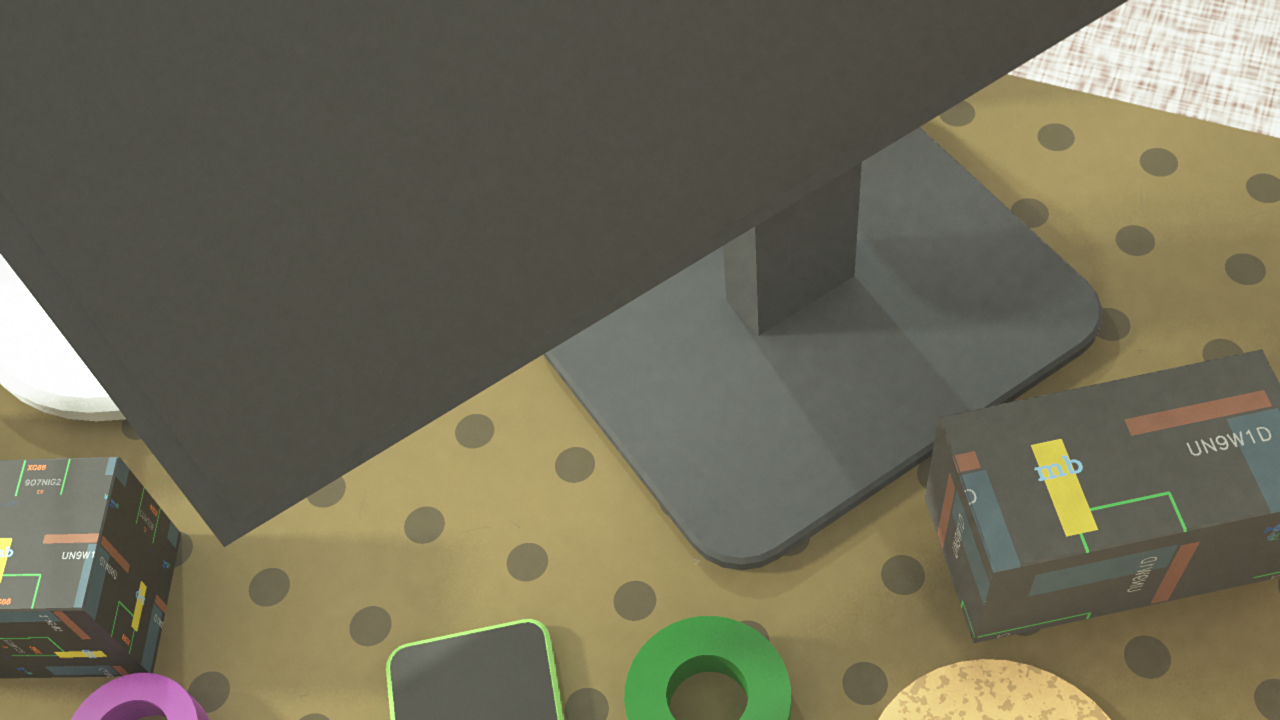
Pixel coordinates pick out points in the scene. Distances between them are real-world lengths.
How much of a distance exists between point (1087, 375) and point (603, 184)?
268mm

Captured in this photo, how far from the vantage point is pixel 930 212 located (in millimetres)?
694

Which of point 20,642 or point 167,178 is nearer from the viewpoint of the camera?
point 167,178

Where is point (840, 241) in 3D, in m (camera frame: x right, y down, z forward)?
(0.088, -0.052, 0.647)

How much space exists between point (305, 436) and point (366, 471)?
6.14 inches

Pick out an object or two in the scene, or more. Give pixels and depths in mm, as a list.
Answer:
- box (1110, 495): 542 mm

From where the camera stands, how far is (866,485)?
0.620 m

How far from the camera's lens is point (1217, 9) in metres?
1.581

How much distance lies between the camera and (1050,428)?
1.834 ft

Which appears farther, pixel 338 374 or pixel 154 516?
pixel 154 516

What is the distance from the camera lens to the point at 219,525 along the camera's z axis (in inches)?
20.11

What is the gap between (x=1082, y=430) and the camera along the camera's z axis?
557 millimetres

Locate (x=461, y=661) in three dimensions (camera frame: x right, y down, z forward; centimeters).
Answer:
(-7.2, 12.2, 59.6)

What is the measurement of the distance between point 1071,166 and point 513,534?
1.064 ft

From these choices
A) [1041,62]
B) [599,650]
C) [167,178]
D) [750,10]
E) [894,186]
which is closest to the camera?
[167,178]

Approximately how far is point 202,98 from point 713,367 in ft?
1.067

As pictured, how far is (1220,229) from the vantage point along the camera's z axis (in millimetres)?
686

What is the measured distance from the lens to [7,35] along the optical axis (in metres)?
0.331
